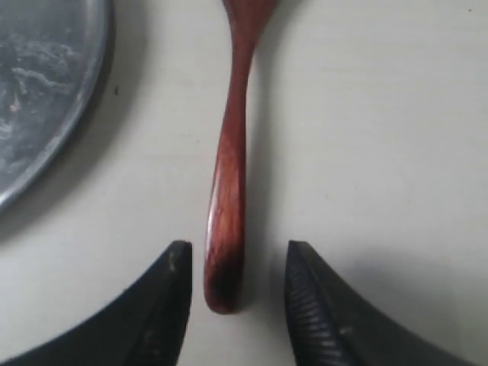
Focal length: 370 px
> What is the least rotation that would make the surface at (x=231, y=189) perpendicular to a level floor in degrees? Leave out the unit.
89
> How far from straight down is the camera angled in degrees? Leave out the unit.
13
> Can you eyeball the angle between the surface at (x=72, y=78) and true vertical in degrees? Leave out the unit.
74
